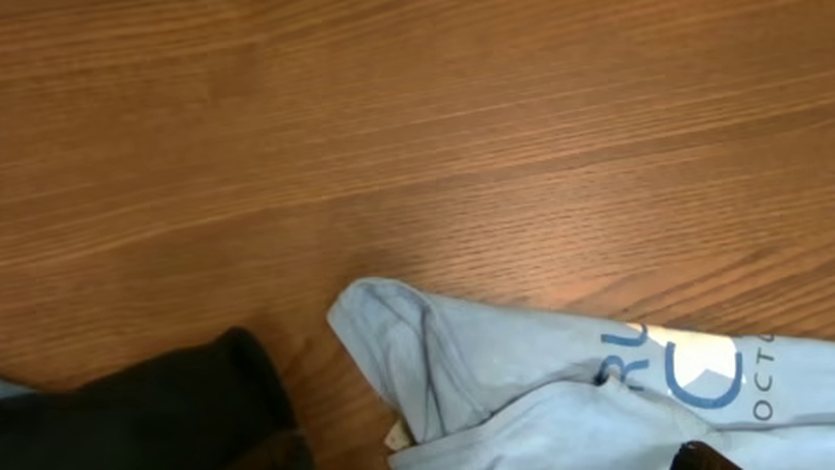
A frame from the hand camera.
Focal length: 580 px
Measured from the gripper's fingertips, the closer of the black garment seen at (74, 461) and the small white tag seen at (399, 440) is the black garment.
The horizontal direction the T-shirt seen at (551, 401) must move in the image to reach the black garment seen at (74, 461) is left.
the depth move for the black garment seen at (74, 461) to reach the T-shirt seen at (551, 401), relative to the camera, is farther
